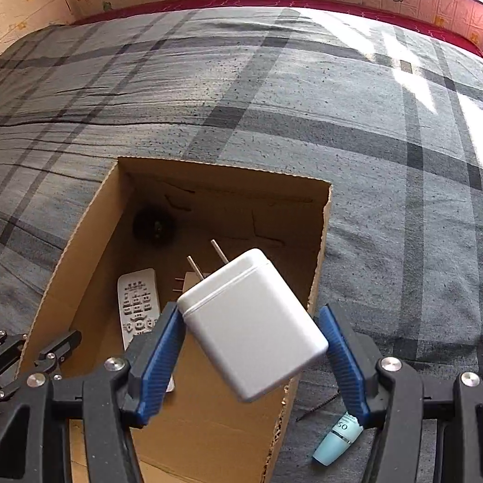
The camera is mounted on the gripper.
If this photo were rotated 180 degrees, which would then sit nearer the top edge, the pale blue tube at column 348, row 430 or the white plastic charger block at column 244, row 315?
The pale blue tube
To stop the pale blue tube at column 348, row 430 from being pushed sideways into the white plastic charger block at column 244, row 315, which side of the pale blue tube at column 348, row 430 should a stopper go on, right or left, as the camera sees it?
Left
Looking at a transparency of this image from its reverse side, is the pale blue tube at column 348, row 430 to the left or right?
Left
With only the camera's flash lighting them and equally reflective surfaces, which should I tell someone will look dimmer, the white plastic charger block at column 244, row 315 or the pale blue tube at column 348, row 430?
The pale blue tube
